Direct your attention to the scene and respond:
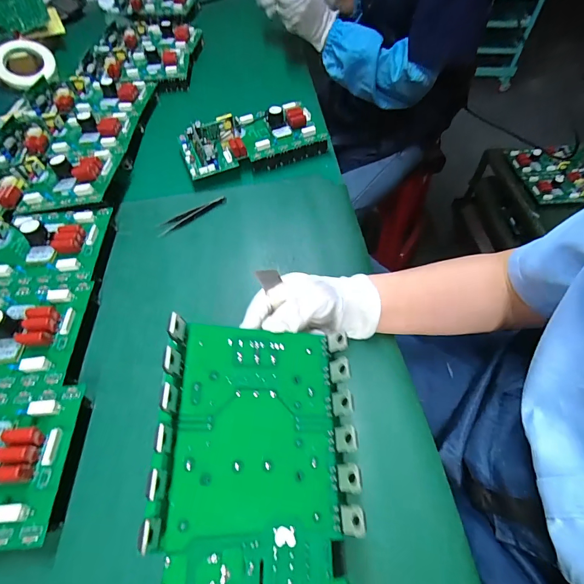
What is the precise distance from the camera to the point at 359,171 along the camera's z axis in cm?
87.0

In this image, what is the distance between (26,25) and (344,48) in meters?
0.696

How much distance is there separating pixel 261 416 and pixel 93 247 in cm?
33.2

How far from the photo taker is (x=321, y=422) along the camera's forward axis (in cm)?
25.2

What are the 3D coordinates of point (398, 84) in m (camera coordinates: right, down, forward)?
(0.212, -0.415, 0.697)

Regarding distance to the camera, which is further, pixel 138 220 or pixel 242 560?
pixel 138 220

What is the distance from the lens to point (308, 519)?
0.725 ft

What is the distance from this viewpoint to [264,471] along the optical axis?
226 millimetres

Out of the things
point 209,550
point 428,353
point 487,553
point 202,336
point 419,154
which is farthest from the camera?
point 419,154

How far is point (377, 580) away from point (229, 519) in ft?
0.477

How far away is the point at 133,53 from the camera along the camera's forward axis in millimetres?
748

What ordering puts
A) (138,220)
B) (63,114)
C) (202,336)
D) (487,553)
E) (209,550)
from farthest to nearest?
(63,114) → (138,220) → (487,553) → (202,336) → (209,550)

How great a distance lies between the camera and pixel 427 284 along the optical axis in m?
0.374

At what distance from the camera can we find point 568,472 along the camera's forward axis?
277mm

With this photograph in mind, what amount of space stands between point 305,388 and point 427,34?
805mm

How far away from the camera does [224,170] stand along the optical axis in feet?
1.748

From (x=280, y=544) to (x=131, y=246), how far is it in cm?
40.6

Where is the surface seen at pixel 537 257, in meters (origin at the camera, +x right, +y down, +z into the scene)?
(0.231, -0.033, 0.328)

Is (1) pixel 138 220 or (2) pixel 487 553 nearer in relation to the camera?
(2) pixel 487 553

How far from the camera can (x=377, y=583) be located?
26.6 cm

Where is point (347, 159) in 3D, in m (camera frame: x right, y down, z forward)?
(0.140, -0.334, 0.881)

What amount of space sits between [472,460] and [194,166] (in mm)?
539

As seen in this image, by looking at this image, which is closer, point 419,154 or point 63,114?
point 63,114
